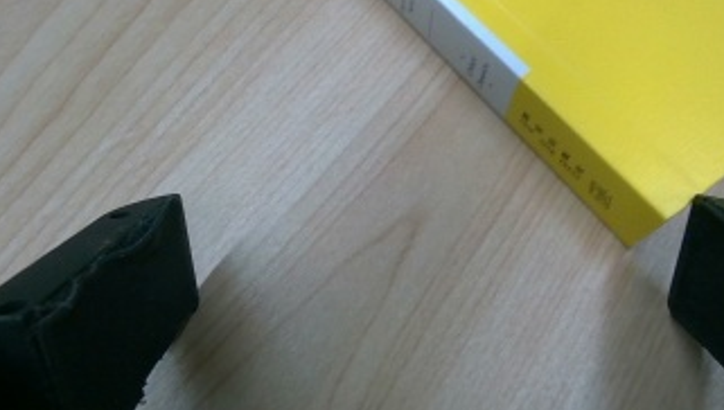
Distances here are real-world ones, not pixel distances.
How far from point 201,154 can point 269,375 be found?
0.051m

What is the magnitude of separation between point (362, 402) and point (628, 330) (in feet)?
0.176

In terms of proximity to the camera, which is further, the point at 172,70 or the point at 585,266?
the point at 172,70

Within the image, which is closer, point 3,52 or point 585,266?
point 585,266

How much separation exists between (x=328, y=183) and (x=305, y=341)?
3.4 cm

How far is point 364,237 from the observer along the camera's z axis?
102 millimetres

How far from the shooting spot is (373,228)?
103mm

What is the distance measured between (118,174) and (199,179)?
1.8 centimetres

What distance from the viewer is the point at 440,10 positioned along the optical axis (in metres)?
0.109

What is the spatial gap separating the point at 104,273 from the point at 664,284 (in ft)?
0.325

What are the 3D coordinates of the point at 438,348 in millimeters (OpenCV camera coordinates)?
(15, 27, 92)

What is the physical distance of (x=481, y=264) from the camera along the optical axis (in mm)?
98

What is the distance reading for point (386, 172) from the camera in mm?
108

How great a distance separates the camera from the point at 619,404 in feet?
0.282

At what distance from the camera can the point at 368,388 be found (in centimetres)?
9.0

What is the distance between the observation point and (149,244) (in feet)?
0.243

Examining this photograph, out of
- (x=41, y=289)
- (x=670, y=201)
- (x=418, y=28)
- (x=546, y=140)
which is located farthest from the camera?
(x=418, y=28)

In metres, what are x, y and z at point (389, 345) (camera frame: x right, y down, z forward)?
(0.005, 0.027, 0.093)

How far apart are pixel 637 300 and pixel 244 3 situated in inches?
4.61

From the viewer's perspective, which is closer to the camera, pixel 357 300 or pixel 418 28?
pixel 357 300

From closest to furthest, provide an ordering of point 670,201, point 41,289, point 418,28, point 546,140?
point 41,289 → point 670,201 → point 546,140 → point 418,28

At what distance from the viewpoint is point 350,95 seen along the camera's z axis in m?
0.117

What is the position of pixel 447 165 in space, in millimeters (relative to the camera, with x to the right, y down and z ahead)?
(19, -9, 108)
